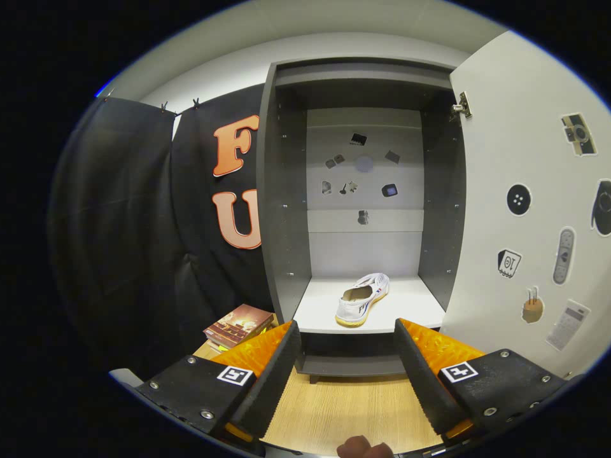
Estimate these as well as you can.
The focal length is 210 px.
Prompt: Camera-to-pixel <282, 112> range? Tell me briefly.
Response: 38 cm.

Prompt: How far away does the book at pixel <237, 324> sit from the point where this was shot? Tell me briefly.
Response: Estimated at 67 cm.

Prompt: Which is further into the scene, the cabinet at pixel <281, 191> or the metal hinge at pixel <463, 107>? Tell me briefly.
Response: Farther: the cabinet

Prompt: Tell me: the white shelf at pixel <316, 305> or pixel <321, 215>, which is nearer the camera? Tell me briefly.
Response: Going with the white shelf at pixel <316, 305>.

